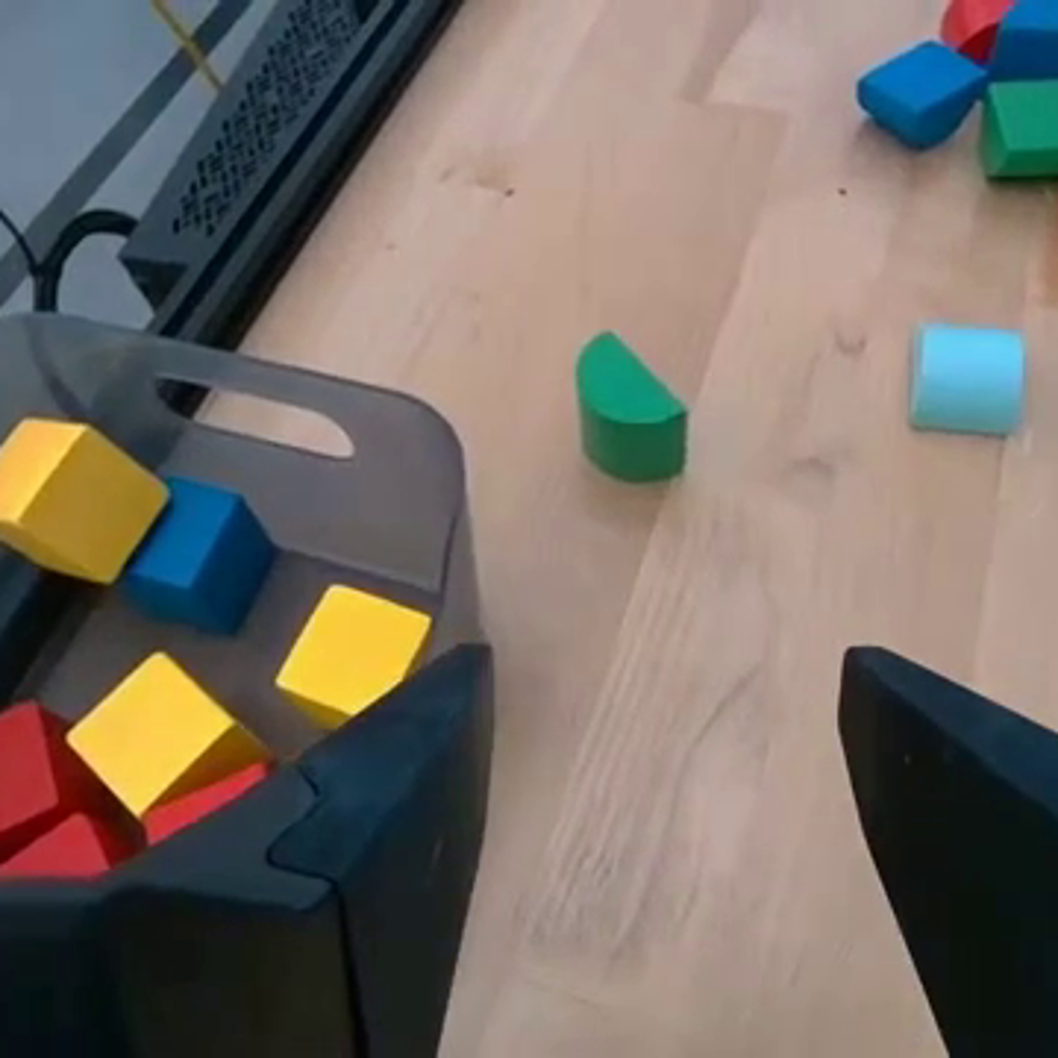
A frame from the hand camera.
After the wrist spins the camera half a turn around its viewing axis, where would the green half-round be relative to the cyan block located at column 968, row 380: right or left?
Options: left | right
right
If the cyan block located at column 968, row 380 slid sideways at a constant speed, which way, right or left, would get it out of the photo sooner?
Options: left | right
right
